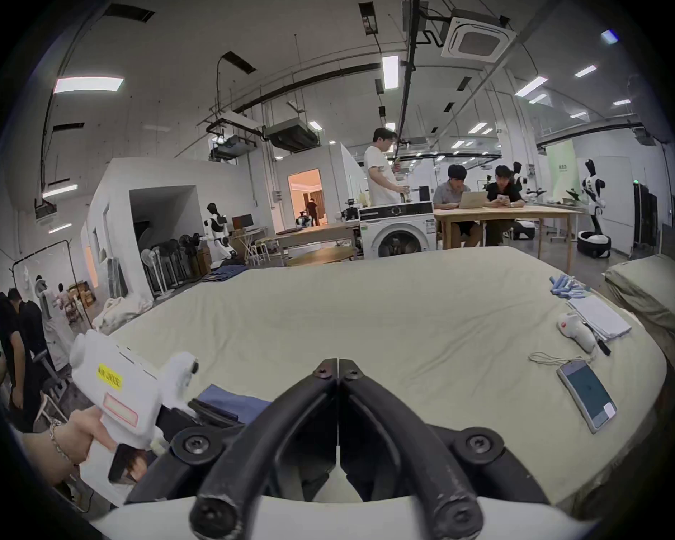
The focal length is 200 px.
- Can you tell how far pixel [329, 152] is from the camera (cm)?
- 586.5 centimeters
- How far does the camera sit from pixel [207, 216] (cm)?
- 446.3 centimeters
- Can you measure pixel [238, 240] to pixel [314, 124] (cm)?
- 637.4 centimeters
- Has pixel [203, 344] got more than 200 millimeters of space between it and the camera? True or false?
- true
